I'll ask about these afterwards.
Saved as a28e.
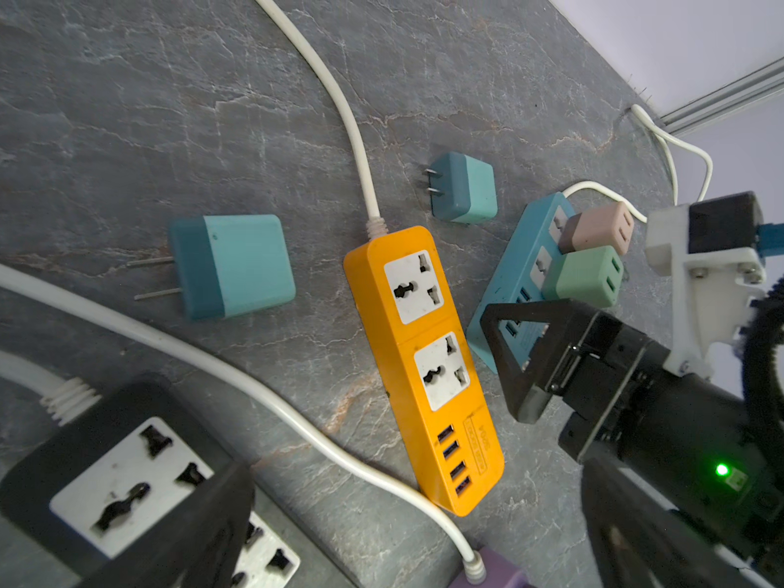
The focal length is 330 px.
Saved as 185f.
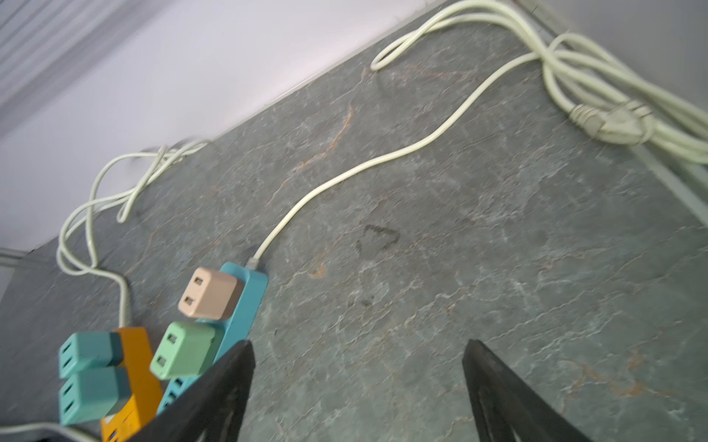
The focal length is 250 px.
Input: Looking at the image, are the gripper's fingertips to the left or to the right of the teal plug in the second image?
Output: Right
